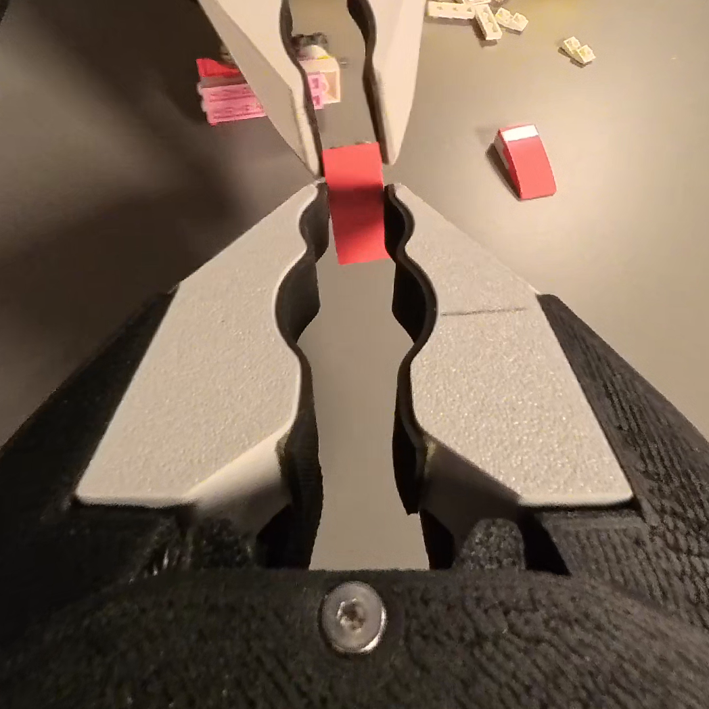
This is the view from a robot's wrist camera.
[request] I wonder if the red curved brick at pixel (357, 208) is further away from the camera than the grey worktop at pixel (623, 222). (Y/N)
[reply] N.
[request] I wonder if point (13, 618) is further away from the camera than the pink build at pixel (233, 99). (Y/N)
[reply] N.
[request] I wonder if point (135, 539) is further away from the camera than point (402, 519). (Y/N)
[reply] N.
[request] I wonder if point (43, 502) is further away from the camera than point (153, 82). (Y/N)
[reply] N.
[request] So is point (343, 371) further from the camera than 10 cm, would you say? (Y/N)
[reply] Y.
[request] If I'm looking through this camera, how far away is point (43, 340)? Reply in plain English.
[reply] Around 18.7 cm.
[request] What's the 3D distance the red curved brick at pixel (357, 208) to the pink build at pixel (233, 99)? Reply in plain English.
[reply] Just about 9.9 cm.
